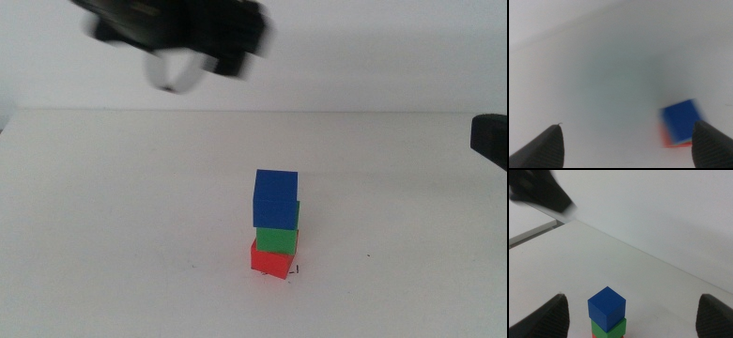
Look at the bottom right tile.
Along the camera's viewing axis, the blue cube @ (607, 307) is thirty-seven centimetres out.
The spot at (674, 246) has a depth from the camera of sixty-four centimetres.
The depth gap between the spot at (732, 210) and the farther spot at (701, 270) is thirteen centimetres.
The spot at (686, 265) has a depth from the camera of sixty-four centimetres.
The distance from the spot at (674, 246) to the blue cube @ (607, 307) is thirty-five centimetres.
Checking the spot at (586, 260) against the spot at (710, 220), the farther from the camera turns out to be the spot at (586, 260).
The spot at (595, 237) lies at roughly seventy-eight centimetres from the camera.
